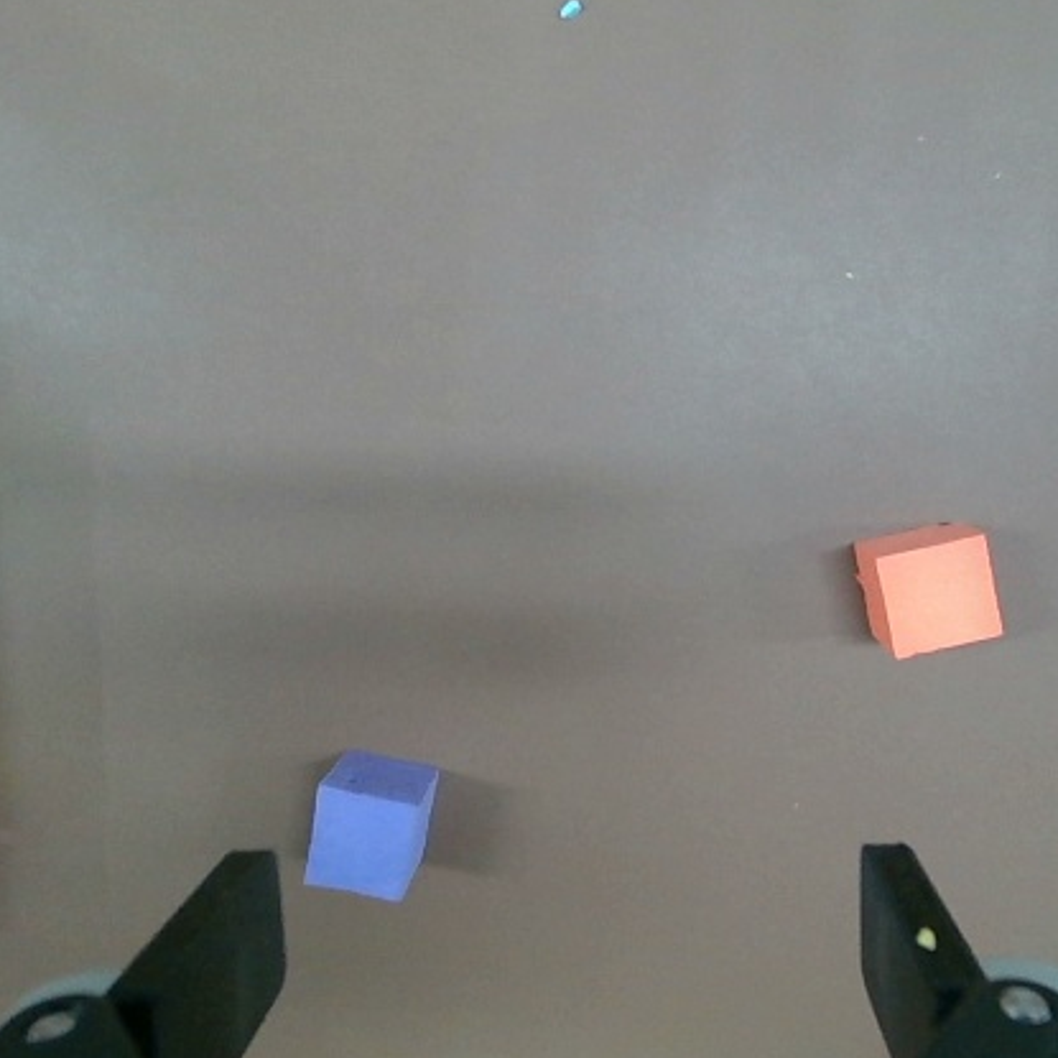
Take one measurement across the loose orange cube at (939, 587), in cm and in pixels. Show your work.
Real size ≈ 7.2 cm
Edge pixels: (866, 603), (996, 576)
Size in pixels = sqrt((996 - 866)^2 + (603 - 576)^2) = 133 px
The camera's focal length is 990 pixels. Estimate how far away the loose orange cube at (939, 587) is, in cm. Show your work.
Depth = focal length * real size / size in pixels = 990 * 7.2 / 133 = 53.6 cm
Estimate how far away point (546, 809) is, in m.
0.624
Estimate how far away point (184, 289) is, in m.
0.587
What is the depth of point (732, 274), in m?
0.578
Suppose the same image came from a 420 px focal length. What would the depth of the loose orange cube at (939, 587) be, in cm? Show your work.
Depth = focal length * real size / size in pixels = 420 * 7.2 / 133 = 22.7 cm
